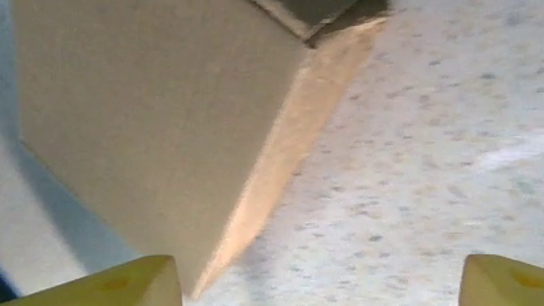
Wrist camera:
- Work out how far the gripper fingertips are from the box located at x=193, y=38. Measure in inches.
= 4.2
